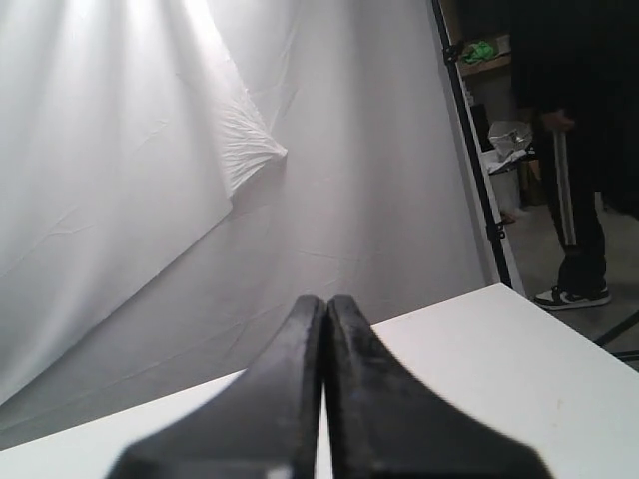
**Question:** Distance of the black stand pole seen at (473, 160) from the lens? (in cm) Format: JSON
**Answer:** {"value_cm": 126.0}

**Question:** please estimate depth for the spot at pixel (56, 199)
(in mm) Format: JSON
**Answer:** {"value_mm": 1114}

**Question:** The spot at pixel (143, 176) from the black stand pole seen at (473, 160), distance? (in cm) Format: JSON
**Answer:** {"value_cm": 81.1}

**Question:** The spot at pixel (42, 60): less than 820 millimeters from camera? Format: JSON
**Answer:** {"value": false}

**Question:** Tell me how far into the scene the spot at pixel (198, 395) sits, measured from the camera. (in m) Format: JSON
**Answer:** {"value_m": 0.679}

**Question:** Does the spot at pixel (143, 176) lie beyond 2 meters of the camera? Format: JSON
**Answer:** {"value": false}

